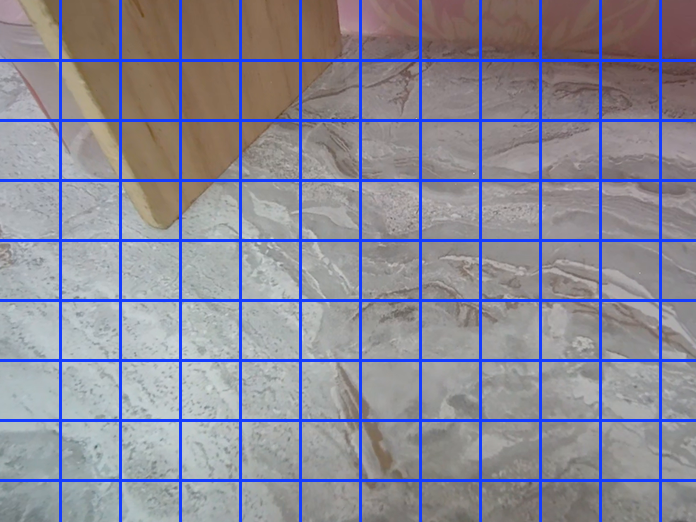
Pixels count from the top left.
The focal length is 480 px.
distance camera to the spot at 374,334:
214 mm
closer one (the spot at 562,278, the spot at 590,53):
The spot at 562,278
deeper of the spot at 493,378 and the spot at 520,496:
The spot at 493,378
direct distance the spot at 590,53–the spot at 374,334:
293 mm
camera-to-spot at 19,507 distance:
186 mm
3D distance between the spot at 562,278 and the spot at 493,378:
65 mm
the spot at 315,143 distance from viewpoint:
309 mm
